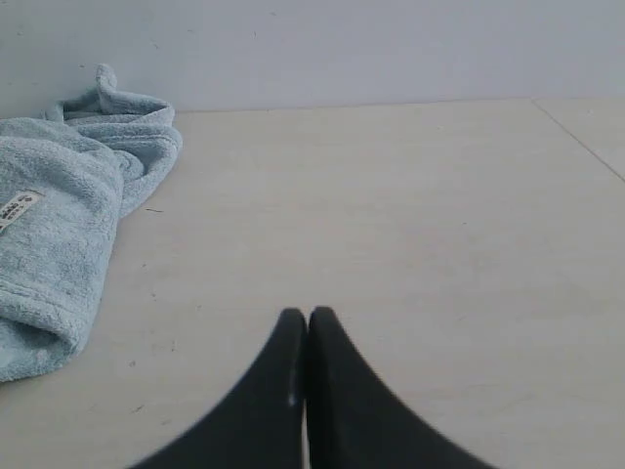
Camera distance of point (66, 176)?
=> approximately 40.7 centimetres
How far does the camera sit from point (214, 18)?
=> approximately 58.5 centimetres
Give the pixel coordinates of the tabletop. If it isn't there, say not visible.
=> (578, 137)
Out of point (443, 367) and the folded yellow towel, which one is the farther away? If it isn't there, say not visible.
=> not visible
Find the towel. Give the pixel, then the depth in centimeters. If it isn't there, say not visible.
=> (59, 235), 38.0 centimetres
